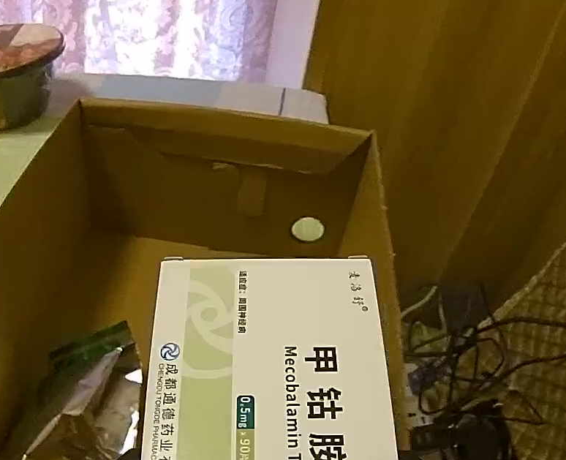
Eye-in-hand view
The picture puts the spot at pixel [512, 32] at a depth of 24.5 inches.
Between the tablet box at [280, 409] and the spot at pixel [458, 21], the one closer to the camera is the tablet box at [280, 409].
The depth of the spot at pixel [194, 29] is 57.6 inches.
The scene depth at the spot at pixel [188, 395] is 5.2 inches.
